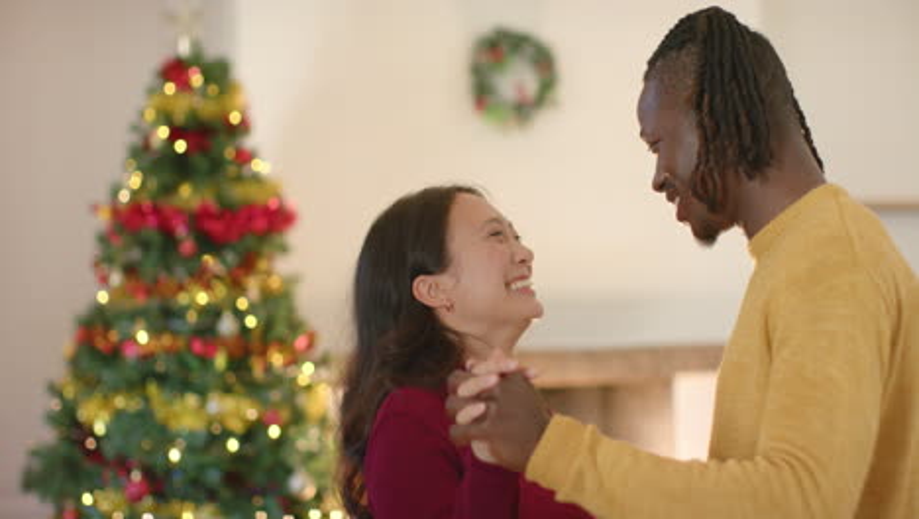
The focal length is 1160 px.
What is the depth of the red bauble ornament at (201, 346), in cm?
346.3
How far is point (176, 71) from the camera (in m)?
3.627
